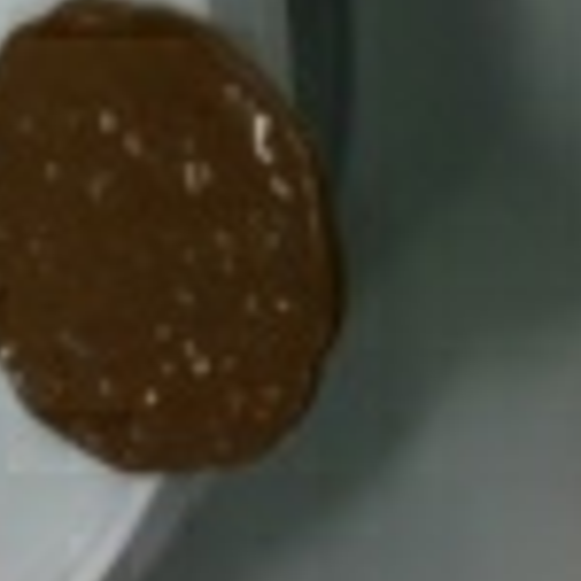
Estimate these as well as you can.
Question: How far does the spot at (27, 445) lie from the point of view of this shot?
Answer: 20.5 cm

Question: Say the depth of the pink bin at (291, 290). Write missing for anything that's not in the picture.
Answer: missing

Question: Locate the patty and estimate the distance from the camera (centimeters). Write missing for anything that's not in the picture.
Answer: (135, 228), 17.4 cm

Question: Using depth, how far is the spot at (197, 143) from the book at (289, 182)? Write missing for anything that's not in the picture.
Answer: missing

